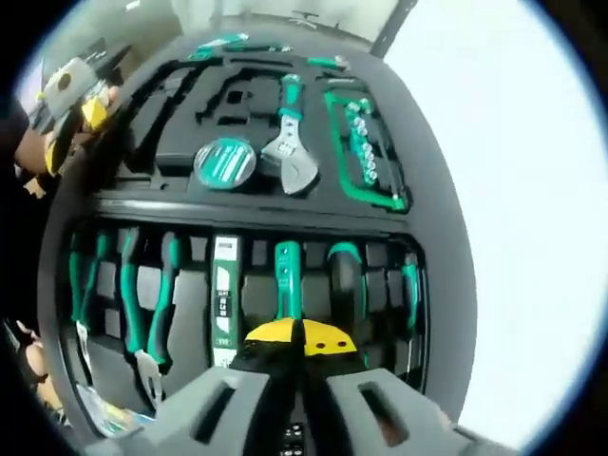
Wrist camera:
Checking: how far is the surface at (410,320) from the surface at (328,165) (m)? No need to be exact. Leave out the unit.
0.17
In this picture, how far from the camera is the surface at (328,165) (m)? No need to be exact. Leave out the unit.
0.18
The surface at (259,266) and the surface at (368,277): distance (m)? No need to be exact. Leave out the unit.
0.09
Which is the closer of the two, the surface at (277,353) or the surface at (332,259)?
surface at (277,353)
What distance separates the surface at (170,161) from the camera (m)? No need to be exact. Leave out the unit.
0.15
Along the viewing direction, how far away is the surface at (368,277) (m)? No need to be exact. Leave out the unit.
0.16
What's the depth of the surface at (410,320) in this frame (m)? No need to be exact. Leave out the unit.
0.15
